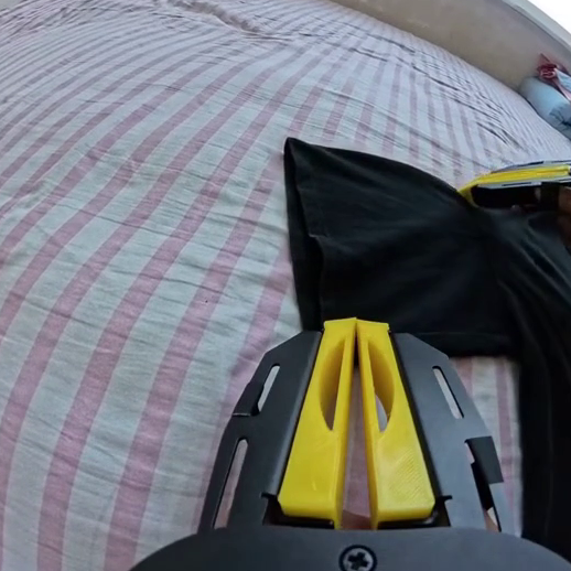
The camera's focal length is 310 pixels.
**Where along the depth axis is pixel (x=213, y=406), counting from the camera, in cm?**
14.5 centimetres

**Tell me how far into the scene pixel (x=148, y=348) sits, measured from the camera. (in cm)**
15.3 centimetres

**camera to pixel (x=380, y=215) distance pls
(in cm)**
25.6 centimetres

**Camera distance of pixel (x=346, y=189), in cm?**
26.6 centimetres

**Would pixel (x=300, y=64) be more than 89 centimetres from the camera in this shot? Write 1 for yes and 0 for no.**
0

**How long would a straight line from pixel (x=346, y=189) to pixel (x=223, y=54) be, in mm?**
326 millimetres

